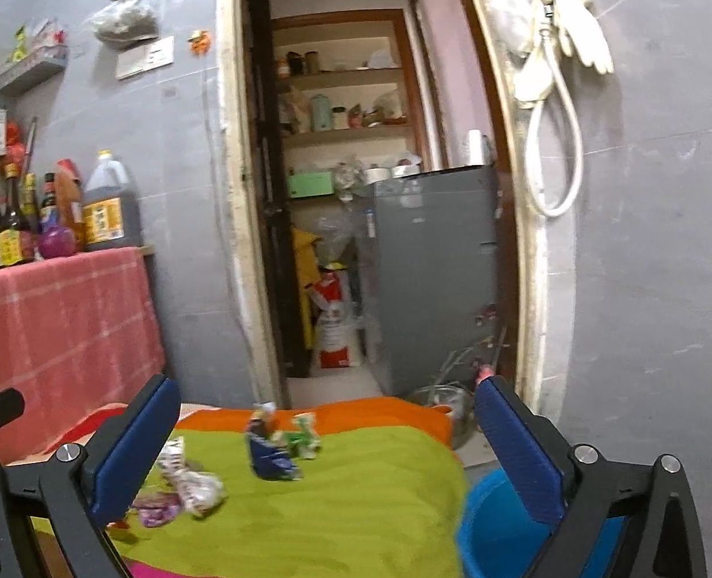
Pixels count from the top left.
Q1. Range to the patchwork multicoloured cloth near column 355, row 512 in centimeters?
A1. It's 24.9 cm away.

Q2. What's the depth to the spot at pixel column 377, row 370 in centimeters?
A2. 149.5 cm, roughly.

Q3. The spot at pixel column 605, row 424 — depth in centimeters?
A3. The camera is 68.2 cm from the spot at pixel column 605, row 424.

